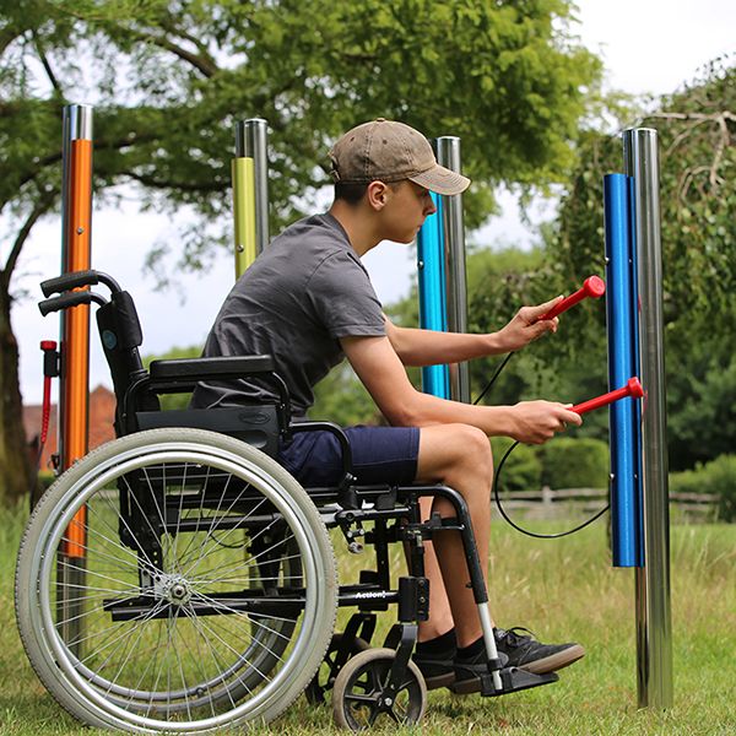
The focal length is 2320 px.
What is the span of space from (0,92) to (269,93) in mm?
2032

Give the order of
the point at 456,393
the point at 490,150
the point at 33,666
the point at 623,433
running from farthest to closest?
the point at 490,150 > the point at 456,393 > the point at 623,433 > the point at 33,666

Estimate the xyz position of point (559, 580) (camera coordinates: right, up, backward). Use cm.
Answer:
(88, -97, -1062)

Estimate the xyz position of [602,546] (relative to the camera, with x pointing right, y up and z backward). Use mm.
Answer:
(1319, -1002, -13049)

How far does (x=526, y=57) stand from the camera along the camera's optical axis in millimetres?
15507

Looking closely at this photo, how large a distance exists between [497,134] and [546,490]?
2161cm

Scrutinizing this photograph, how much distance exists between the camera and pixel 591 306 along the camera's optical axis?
14.3m

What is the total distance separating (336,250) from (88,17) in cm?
1047

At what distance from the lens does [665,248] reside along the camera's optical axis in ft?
43.1

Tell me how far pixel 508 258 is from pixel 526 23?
37269 millimetres

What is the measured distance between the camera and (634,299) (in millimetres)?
5611

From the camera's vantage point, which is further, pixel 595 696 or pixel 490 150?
pixel 490 150

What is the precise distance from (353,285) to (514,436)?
47cm

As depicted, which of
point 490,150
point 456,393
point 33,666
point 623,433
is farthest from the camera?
point 490,150

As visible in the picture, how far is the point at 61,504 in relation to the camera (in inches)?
178

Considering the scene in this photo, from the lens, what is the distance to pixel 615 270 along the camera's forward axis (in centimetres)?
560

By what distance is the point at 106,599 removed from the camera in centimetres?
495

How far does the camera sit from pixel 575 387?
175ft

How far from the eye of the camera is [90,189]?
6644 millimetres

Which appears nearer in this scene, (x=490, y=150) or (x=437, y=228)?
(x=437, y=228)

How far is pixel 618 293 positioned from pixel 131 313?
1294 mm

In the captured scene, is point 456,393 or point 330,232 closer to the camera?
point 330,232

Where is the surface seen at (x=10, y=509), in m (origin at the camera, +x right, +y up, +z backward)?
(-2.55, -1.01, -16.55)
